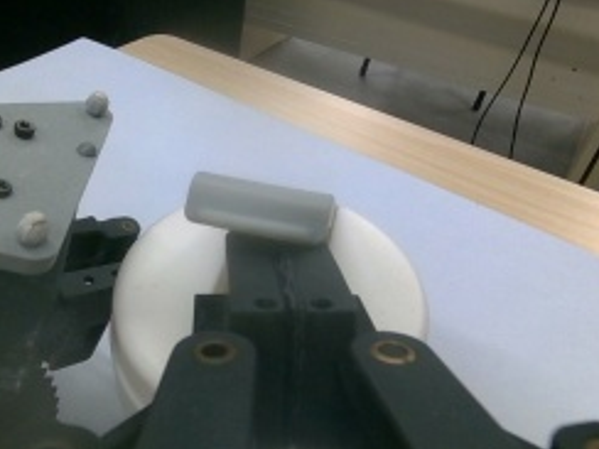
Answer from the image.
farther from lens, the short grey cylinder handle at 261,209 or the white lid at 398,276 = The white lid.
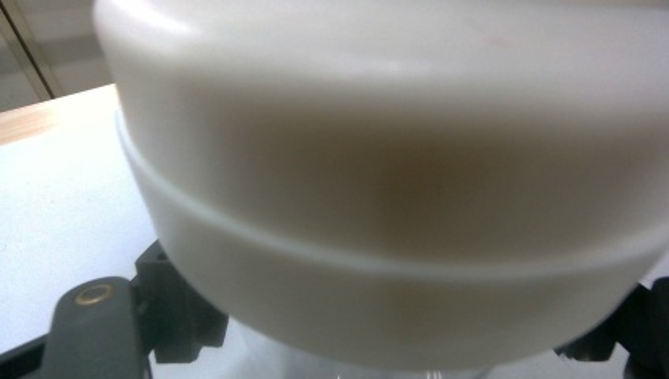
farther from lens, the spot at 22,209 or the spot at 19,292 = The spot at 22,209.
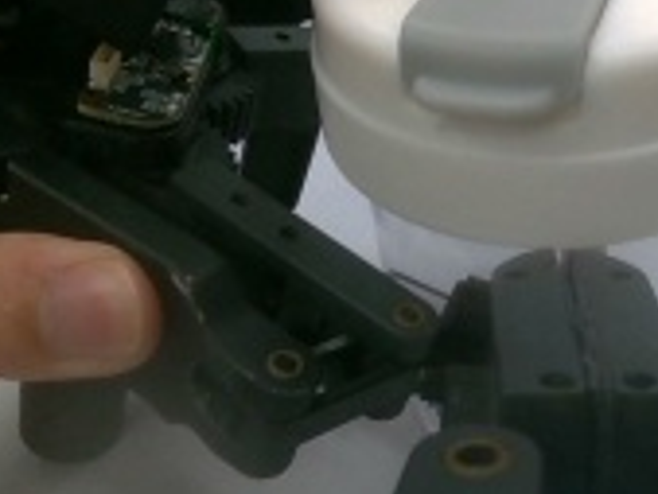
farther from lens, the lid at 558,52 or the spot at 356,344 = The spot at 356,344.
